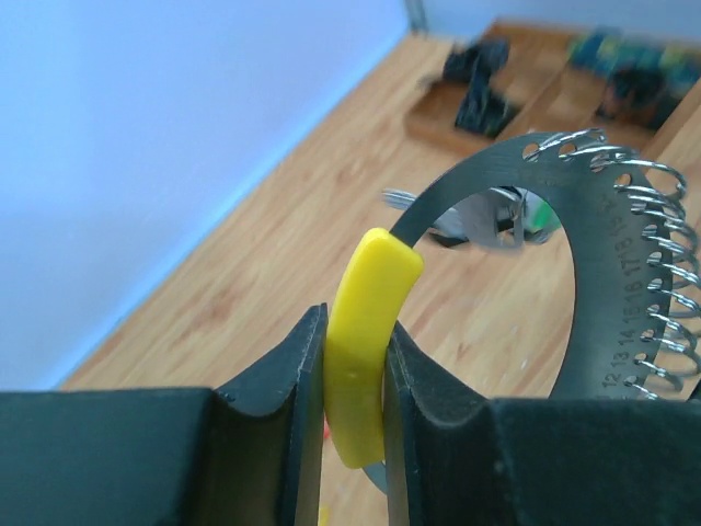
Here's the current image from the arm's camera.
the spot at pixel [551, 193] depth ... 98 mm
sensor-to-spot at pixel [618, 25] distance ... 662 mm
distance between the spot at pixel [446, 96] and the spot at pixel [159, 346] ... 621 mm
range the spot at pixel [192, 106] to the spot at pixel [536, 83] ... 552 mm
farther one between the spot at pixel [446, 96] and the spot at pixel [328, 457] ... The spot at pixel [446, 96]
